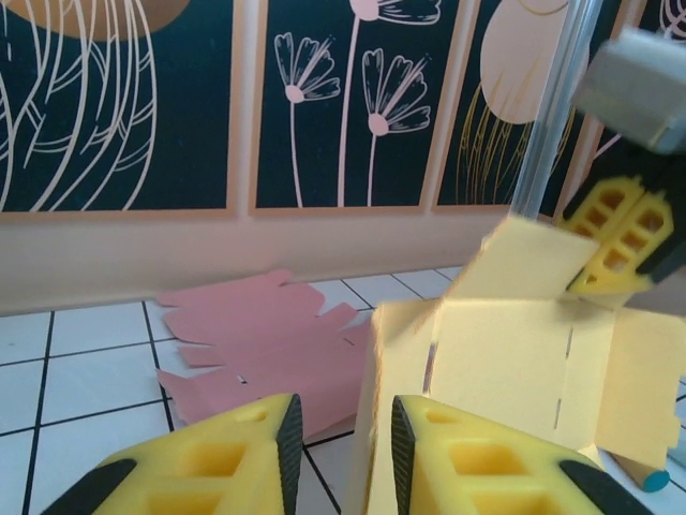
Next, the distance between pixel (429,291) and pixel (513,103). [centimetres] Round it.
roughly 40 centimetres
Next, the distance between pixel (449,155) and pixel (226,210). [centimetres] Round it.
roughly 41 centimetres
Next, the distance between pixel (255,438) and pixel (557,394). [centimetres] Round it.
roughly 23 centimetres
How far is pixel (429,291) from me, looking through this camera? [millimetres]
roughly 702 millimetres
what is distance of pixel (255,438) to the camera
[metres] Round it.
roughly 0.07 metres
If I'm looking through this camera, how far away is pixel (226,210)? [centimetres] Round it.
roughly 61 centimetres
